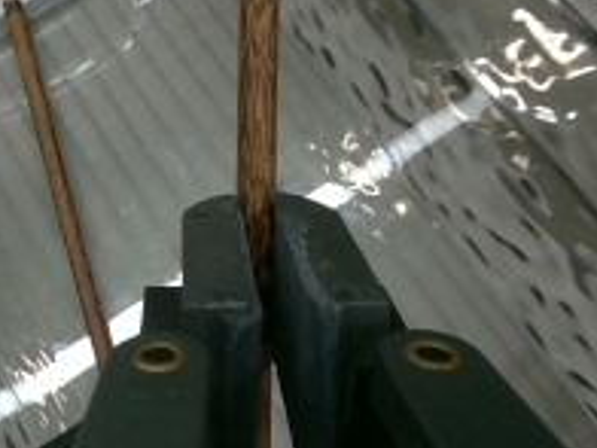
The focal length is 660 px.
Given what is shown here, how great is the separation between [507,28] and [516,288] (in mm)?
77

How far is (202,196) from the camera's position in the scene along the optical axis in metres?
0.232

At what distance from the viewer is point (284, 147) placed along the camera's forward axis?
0.238 metres

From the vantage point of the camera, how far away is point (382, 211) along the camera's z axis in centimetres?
23.2

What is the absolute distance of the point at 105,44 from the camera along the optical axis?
0.247 m

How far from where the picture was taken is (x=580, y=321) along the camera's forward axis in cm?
19.0

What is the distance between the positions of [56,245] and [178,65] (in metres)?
0.081

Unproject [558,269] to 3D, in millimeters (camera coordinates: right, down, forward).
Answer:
(66, 12, 183)

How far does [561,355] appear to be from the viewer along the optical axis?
212 millimetres

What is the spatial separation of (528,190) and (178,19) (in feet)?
0.482

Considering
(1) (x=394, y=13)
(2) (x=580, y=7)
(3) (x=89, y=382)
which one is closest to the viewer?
(1) (x=394, y=13)

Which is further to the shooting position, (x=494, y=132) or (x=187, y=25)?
(x=187, y=25)

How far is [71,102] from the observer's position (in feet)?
0.786

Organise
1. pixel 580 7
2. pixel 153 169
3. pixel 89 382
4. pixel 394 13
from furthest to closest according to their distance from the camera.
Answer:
1. pixel 580 7
2. pixel 153 169
3. pixel 89 382
4. pixel 394 13

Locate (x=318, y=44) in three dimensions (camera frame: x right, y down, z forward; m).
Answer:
(0.006, -0.063, 0.232)

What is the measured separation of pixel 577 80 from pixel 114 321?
6.04 inches

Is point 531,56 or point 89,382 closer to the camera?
point 531,56

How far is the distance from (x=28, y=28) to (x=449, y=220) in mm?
170

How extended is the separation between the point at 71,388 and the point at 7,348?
0.026 metres

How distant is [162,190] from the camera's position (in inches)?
9.11

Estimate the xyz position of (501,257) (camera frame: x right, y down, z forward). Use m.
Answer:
(0.059, 0.010, 0.209)

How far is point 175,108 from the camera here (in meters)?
0.241
